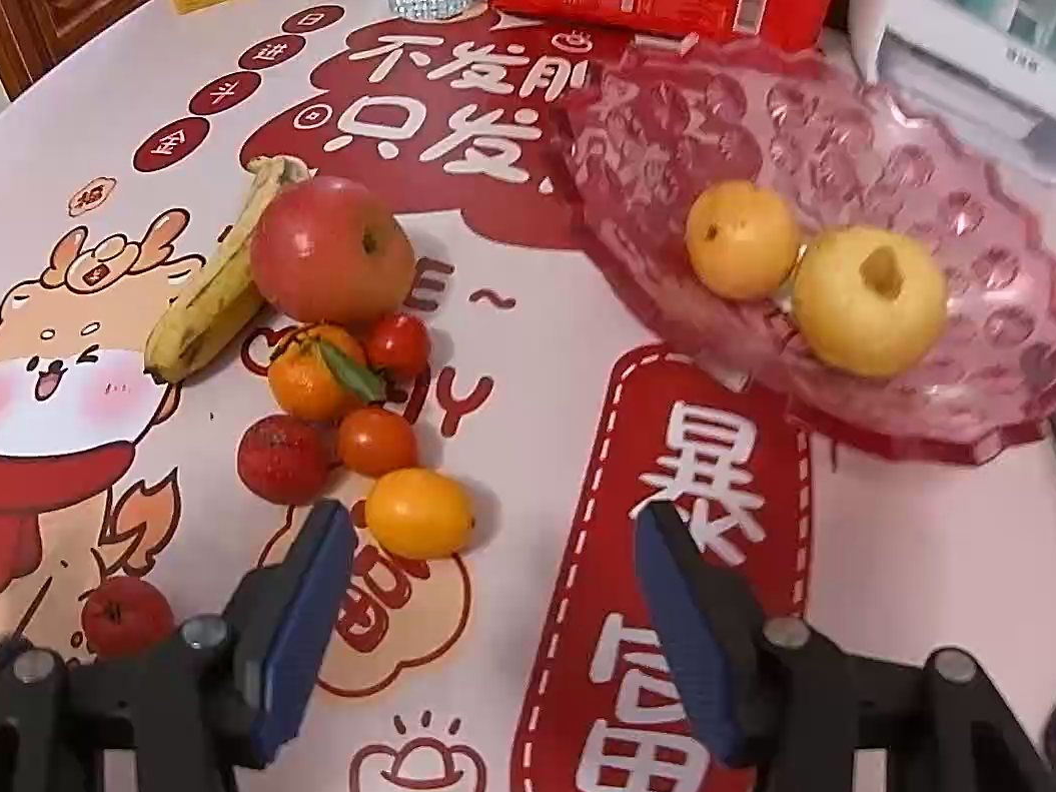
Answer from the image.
How wide does the large apple at pixel (331, 257) measure, in cm? Number only.
6
Depth to the large apple at pixel (331, 257), please. [cm] Number only.
23
Give an estimate of the distance between the small orange fruit at pixel (309, 392) and the large apple at pixel (331, 257). [cm] Number only.
5
